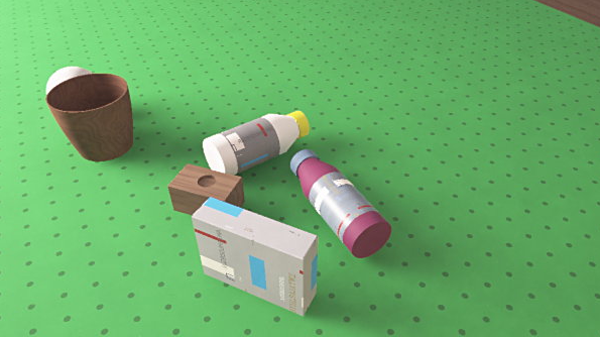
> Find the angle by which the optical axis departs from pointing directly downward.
51°
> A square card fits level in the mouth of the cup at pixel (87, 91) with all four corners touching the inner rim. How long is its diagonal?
8 centimetres
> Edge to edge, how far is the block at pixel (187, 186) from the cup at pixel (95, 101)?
10 centimetres
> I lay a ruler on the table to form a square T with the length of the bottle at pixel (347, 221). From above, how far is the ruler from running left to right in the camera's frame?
28°
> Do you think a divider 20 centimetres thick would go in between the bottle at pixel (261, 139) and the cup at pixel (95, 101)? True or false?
false
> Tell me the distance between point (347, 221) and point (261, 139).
14 centimetres
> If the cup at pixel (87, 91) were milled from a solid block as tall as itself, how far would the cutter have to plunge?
7 centimetres
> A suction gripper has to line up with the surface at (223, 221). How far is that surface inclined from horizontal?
1°
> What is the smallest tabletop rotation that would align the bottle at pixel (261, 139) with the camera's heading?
54°
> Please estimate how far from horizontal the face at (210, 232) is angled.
90°
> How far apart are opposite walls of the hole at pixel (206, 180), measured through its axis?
2 centimetres
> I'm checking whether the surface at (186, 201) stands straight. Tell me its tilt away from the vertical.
0°
